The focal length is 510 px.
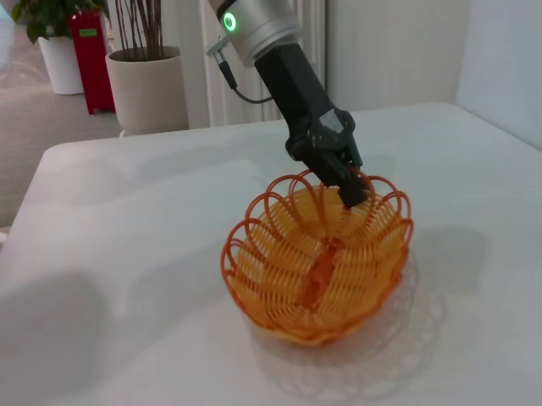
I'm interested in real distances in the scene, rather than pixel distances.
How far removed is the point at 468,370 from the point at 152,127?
2101 mm

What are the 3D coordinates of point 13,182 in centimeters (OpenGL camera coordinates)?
(-103.0, 8.6, -203.1)

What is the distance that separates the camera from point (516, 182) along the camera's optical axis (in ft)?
1.788

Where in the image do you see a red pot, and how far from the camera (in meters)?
[89, 59], 2.742 meters

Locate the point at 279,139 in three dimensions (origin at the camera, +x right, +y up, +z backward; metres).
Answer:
(0.003, 0.087, -0.691)

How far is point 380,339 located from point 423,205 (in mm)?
200

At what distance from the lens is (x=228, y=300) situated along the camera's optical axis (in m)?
0.390

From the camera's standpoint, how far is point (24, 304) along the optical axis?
39.8 centimetres

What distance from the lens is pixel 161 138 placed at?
2.345 ft

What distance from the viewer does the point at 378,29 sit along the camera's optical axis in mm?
1104

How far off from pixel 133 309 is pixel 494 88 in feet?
1.831

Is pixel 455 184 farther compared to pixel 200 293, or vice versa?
pixel 455 184

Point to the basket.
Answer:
(318, 263)

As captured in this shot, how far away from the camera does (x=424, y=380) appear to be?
12.37 inches

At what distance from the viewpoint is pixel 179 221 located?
0.503m

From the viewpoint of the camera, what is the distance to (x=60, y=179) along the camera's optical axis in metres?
0.604

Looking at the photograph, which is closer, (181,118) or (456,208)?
(456,208)

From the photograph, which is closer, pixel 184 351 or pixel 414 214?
pixel 184 351

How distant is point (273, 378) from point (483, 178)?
1.159ft

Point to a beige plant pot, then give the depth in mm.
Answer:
(148, 85), 2132 mm
